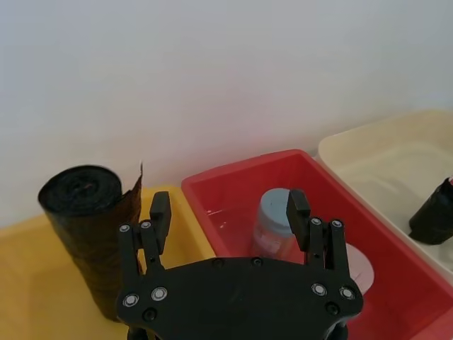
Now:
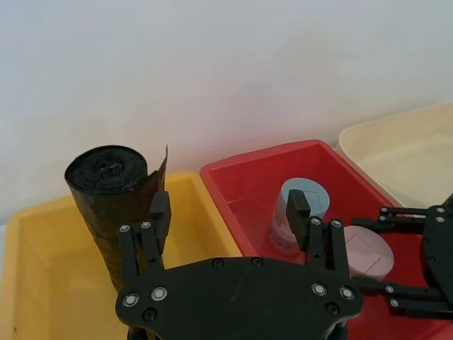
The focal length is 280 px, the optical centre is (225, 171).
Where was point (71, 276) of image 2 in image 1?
[47, 296]
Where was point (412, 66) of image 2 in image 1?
[385, 78]
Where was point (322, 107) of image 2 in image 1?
[300, 118]
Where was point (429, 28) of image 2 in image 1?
[399, 43]
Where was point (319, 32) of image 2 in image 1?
[294, 46]
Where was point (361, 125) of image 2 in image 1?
[338, 135]
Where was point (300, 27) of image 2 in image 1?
[276, 42]
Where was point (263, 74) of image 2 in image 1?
[241, 87]
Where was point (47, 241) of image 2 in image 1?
[22, 260]
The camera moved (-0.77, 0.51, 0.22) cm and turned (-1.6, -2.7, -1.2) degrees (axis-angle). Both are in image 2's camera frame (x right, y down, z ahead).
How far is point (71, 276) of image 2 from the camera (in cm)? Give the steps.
In image 1: (47, 296)
Lens distortion: small
Corrected for the turn = (47, 296) rotated by (1.6, 2.7, 1.2) degrees = (65, 280)
Parallax in x = 65 − 71 = -6 px, too small to triangulate
Depth ≈ 29.1 cm
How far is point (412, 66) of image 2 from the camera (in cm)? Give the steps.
In image 1: (385, 78)
Lens distortion: small
Corrected for the turn = (385, 78) rotated by (1.6, 2.7, 1.2) degrees = (407, 70)
Parallax in x = 407 − 412 = -5 px, too small to triangulate
Depth ≈ 43.8 cm
